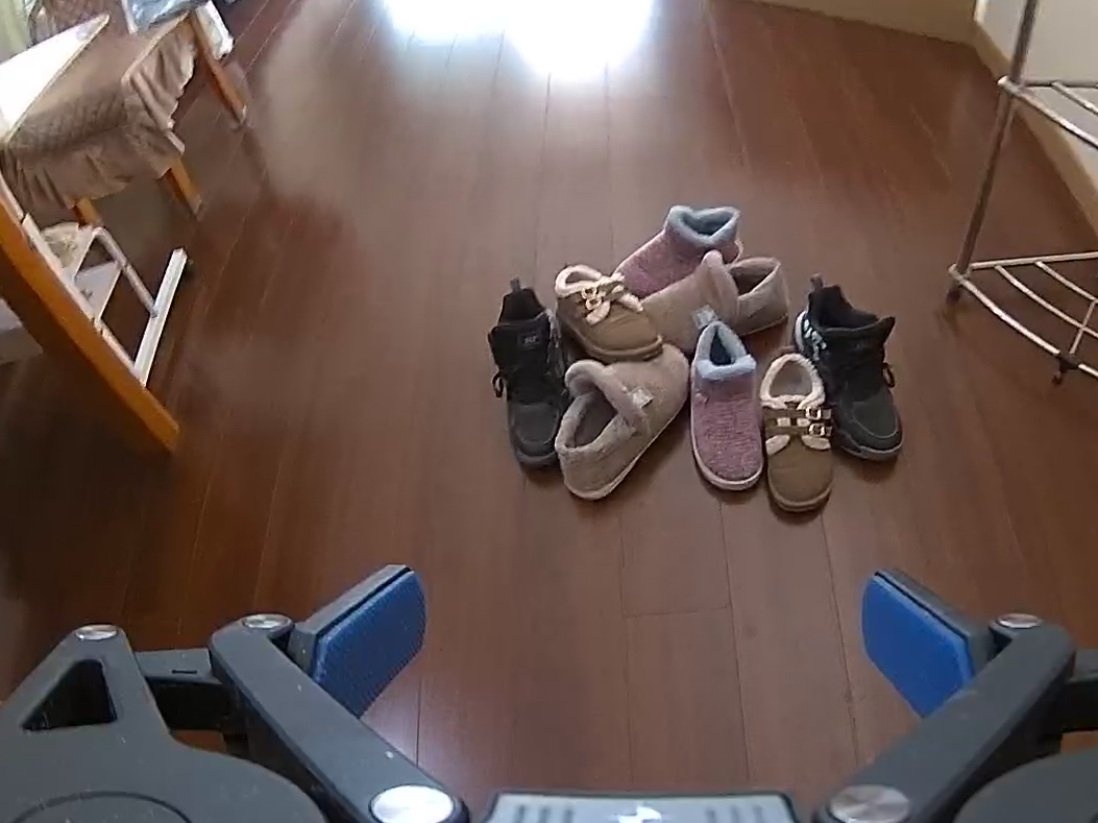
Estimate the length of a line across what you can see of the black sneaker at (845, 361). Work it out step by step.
Physical span ≈ 25.6 cm
Edge pixels: (840, 289), (853, 453)
Span in pixels = √((853 − 840)² + (453 − 289)²) = 165 px
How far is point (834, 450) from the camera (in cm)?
116.7
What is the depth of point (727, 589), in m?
1.048
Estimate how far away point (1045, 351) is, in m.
1.180
